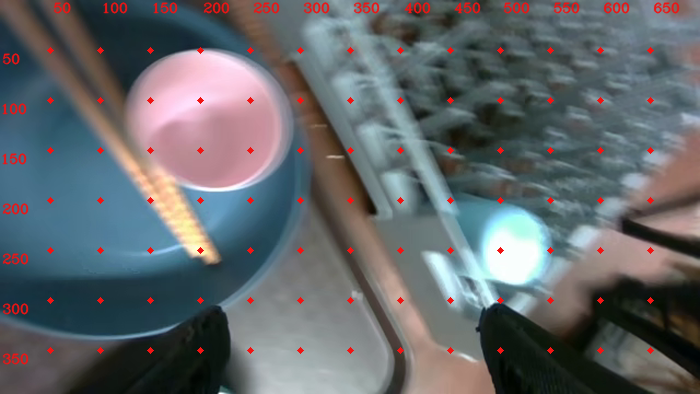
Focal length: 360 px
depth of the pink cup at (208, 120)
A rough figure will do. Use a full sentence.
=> The camera sees the pink cup at (208, 120) at a depth of 9 in.
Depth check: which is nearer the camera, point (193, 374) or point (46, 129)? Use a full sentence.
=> Looking at point (193, 374) and point (46, 129), what sits nearer the lens is point (193, 374).
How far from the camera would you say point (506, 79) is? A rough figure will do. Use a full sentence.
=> Relative to the camera, point (506, 79) sits at a depth of 15 in.
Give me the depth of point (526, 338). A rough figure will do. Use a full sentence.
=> From the viewpoint of this photo, point (526, 338) is 3 in away.
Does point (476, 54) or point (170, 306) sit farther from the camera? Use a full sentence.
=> Out of point (476, 54) and point (170, 306), the one further from the camera is point (476, 54).
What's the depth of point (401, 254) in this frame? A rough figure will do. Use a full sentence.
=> The camera sees point (401, 254) at a depth of 12 in.
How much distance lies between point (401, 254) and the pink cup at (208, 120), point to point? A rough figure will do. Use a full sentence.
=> The pink cup at (208, 120) lies at a distance from point (401, 254) of about 7 in.
